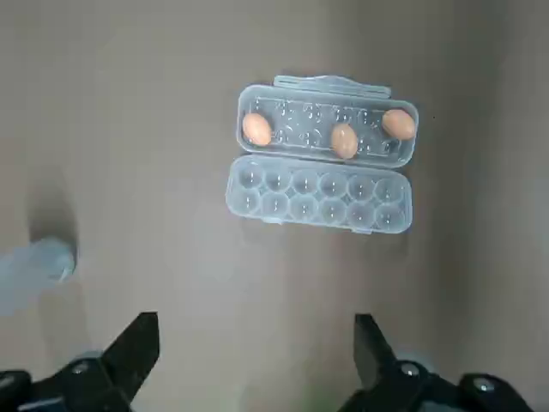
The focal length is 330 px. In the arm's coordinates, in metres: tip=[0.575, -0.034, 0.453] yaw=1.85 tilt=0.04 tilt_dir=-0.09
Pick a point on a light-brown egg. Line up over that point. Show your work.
Light-brown egg: pixel (344, 136)
Spot straight below the gripper: (278, 201)
Gap right in the picture: about 0.109 m
Gap up in the picture: about 0.107 m
Picture right, in the arm's axes = (cos(yaw), sin(yaw)) = (cos(1.85), sin(1.85)) = (-0.276, 0.961)
Picture up, in the arm's axes = (-sin(yaw), cos(yaw)) = (-0.961, -0.276)
Move = gap right * picture right + gap up * picture up = 0.109 * (-0.276, 0.961) + 0.107 * (-0.961, -0.276) = (-0.133, 0.075) m
New position = tip + move = (0.575, -0.034) + (-0.133, 0.075) = (0.442, 0.041) m
Length of the move = sqrt((-0.133)^2 + 0.075^2) = 0.153 m
Lined up already (within 0.02 m)? 0.153 >= 0.02, so no
